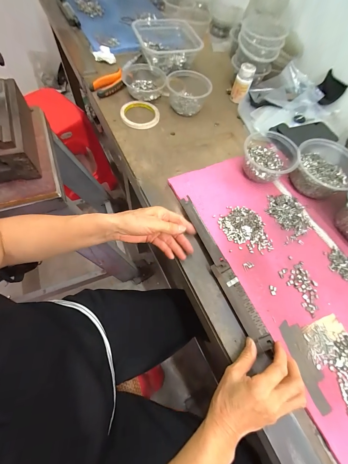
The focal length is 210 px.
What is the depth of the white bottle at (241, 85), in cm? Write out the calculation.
Edges: (250, 63), (234, 103)
Physical size: about 11.8 cm
Size in pixels = sqrt((250 - 234)^2 + (103 - 63)^2) = 43 px
Depth = focal length * physical size / size in pixels = 210 * 11.8 / 43 = 57.6 cm
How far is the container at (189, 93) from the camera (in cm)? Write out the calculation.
Edges: (189, 70), (189, 116)
Physical size: about 12.5 cm
Size in pixels = 116 - 70 = 46 px
Depth = focal length * physical size / size in pixels = 210 * 12.5 / 46 = 57.1 cm
